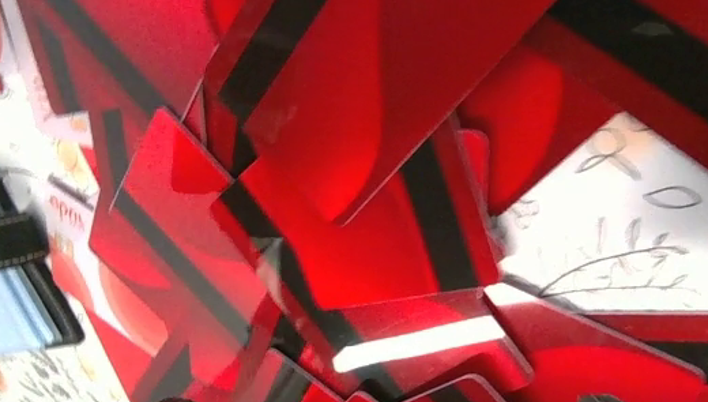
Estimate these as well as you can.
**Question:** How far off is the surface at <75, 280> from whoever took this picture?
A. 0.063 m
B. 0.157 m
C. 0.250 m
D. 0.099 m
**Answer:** C.

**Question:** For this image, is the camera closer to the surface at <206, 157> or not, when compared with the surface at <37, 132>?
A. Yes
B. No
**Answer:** A.

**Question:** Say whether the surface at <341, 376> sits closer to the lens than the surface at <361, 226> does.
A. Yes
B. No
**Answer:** B.

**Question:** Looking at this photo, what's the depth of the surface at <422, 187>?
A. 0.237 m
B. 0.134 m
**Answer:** B.

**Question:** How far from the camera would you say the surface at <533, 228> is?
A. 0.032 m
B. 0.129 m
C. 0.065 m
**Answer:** B.

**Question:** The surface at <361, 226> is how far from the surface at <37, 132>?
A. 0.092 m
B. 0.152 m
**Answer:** B.

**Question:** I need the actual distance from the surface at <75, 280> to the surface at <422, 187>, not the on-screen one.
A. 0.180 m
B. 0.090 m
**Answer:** A.

